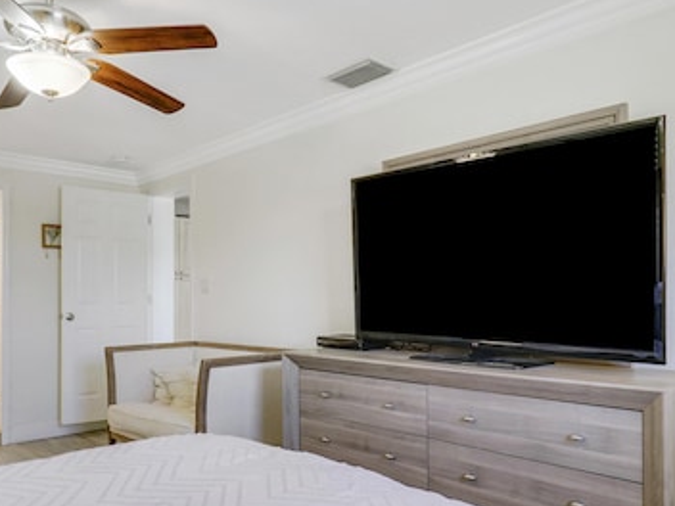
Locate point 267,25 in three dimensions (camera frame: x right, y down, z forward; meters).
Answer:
(-0.32, -0.99, 2.68)

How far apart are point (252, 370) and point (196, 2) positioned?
1886 mm

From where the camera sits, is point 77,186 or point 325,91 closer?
point 325,91

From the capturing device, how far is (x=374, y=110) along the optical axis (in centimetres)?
347

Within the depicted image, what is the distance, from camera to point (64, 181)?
502 centimetres

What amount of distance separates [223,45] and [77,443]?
3.39m

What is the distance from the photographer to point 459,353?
290 centimetres

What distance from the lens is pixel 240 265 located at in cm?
423

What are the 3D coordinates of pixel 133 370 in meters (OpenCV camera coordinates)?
(-1.40, 0.81, 3.84)

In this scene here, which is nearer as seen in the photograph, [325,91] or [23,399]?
[325,91]

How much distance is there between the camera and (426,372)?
7.96 ft

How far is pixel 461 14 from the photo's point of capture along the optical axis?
8.77ft

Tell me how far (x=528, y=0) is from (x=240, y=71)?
140 cm

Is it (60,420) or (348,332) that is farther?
(60,420)

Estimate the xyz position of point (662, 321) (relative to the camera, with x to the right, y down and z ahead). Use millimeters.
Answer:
(1105, 244, 2138)

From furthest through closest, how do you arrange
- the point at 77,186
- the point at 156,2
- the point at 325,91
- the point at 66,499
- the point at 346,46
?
1. the point at 77,186
2. the point at 325,91
3. the point at 346,46
4. the point at 156,2
5. the point at 66,499

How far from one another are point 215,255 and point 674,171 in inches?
119

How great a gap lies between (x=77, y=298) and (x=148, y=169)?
4.29ft

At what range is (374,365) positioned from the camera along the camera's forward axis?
2.61 meters

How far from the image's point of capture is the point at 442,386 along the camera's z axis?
7.82 ft

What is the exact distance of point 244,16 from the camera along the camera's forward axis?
2594 mm

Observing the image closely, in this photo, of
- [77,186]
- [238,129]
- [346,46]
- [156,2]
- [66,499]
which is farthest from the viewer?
[77,186]

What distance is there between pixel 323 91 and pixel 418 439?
6.67ft
